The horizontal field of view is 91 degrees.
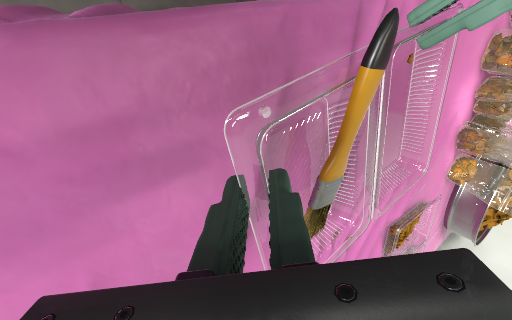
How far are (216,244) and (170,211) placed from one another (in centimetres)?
11.4

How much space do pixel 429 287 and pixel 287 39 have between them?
0.20 meters

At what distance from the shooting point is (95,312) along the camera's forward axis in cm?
6.1

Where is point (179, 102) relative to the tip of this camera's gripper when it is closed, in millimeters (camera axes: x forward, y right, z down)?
(20, -54, -55)

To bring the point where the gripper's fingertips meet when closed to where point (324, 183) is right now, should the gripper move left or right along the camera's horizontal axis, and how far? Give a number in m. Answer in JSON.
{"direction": "right", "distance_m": 0.049}

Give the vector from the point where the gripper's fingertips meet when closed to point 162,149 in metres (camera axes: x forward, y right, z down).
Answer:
(0.024, -0.067, -0.023)

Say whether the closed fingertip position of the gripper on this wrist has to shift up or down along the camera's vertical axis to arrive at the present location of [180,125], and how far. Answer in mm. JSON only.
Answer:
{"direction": "up", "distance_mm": 40}

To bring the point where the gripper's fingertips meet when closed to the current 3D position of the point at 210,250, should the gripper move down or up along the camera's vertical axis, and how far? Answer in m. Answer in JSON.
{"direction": "down", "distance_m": 0.017}

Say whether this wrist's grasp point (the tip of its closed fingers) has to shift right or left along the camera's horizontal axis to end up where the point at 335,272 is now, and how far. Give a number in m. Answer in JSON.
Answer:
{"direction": "right", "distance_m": 0.016}

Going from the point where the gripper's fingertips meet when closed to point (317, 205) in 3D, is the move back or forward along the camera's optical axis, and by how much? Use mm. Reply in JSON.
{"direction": "forward", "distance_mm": 47}

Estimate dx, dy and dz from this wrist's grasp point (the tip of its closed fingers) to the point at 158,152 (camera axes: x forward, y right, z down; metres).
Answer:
(0.023, -0.069, -0.021)

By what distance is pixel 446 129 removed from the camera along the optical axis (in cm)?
47.4

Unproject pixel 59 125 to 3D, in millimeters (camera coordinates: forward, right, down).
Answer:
(138, -107, -19)

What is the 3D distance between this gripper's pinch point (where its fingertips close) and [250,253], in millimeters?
144

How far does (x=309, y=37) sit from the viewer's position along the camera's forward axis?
0.721 feet

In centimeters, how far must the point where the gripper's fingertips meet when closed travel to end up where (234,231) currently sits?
5.2

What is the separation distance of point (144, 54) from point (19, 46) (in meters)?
0.06

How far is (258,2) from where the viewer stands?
19.0 cm

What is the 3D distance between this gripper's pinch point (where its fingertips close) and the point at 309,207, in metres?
0.07

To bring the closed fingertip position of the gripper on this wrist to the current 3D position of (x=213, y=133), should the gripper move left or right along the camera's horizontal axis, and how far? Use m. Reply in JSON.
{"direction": "left", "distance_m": 0.035}
